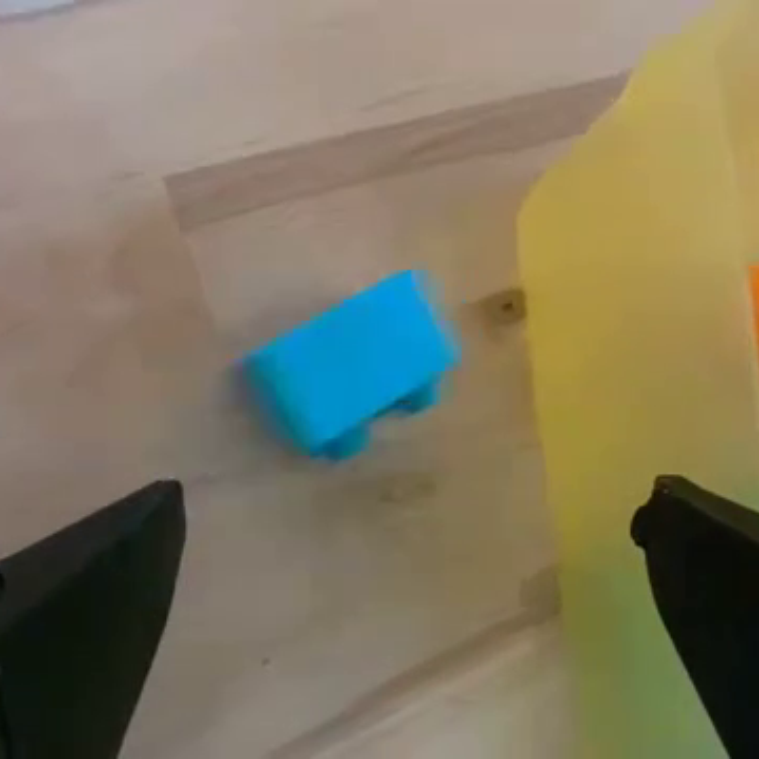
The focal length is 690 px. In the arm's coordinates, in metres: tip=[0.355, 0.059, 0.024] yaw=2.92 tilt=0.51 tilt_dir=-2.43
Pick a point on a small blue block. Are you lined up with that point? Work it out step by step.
Small blue block: pixel (348, 359)
Where the gripper would land: (341, 485)
Offset right in the picture ≈ -0.008 m
Offset up in the picture ≈ 0.024 m
Picture right, in the arm's axes = (cos(yaw), sin(yaw)) = (cos(2.92), sin(2.92)) = (-0.976, 0.220)
Picture up, in the arm's axes = (-sin(yaw), cos(yaw)) = (-0.220, -0.976)
Move = offset right · picture right + offset up · picture up = -0.008 · (-0.976, 0.220) + 0.024 · (-0.220, -0.976) = (0.003, -0.025) m
Target = tip + move = (0.355, 0.059) + (0.003, -0.025) = (0.358, 0.034) m
Length of the move = √(0.003² + (-0.025)²) = 0.025 m
Lined up (within 0.02 m)? 0.025 ≥ 0.02, so no
